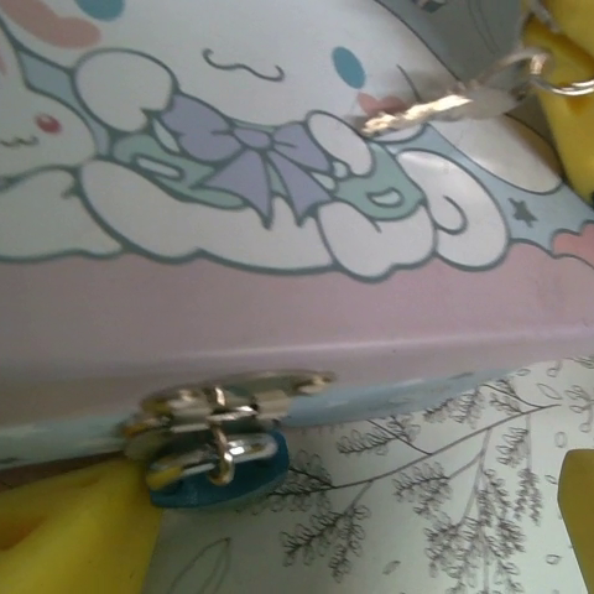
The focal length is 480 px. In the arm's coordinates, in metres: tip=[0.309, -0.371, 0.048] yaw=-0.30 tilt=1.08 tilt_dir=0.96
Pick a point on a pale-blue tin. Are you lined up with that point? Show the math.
Pale-blue tin: at (323, 309)
Going straight down, the gripper lands at: (297, 497)
Gap right in the image ≈ -0.030 m (as if seen from straight overhead; perspective puts the point's pixel right of the landing spot)
Gap up in the image ≈ 0.006 m
Image right, in the arm's axes = (cos(yaw), sin(yaw)) = (cos(-0.30), sin(-0.30)) = (0.955, -0.296)
Image up, in the arm's axes = (-sin(yaw), cos(yaw)) = (0.296, 0.955)
Move = gap right · image right + gap up · image up = -0.030 · (0.955, -0.296) + 0.006 · (0.296, 0.955) = (-0.027, 0.015) m
New position = tip + move = (0.309, -0.371) + (-0.027, 0.015) = (0.282, -0.356) m
Length of the move = √((-0.027)² + 0.015²) = 0.031 m
Lined up (within 0.02 m)? 0.031 ≥ 0.02, so no
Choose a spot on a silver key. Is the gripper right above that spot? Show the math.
Silver key: at (442, 108)
Going straight down, the gripper lands at: (297, 497)
Gap right in the image ≈ -0.012 m (as if seen from straight overhead; perspective puts the point's pixel right of the landing spot)
Gap up in the image ≈ 0.046 m
Image right, in the arm's axes = (cos(yaw), sin(yaw)) = (cos(-0.30), sin(-0.30)) = (0.955, -0.296)
Image up, in the arm's axes = (-sin(yaw), cos(yaw)) = (0.296, 0.955)
Move = gap right · image right + gap up · image up = -0.012 · (0.955, -0.296) + 0.046 · (0.296, 0.955) = (0.002, 0.047) m
New position = tip + move = (0.309, -0.371) + (0.002, 0.047) = (0.311, -0.324) m
Length of the move = √(0.002² + 0.047²) = 0.047 m
Lined up (within 0.02 m)? 0.047 ≥ 0.02, so no
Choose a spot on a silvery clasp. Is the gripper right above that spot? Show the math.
Silvery clasp: at (225, 402)
Going straight down, the gripper lands at: (297, 497)
Gap right in the image ≈ -0.035 m
Gap up in the image ≈ 0.001 m
Image right, in the arm's axes = (cos(yaw), sin(yaw)) = (cos(-0.30), sin(-0.30)) = (0.955, -0.296)
Image up, in the arm's axes = (-sin(yaw), cos(yaw)) = (0.296, 0.955)
Move = gap right · image right + gap up · image up = -0.035 · (0.955, -0.296) + 0.001 · (0.296, 0.955) = (-0.033, 0.011) m
New position = tip + move = (0.309, -0.371) + (-0.033, 0.011) = (0.276, -0.360) m
Length of the move = √((-0.033)² + 0.011²) = 0.035 m
Lined up (within 0.02 m)? 0.035 ≥ 0.02, so no
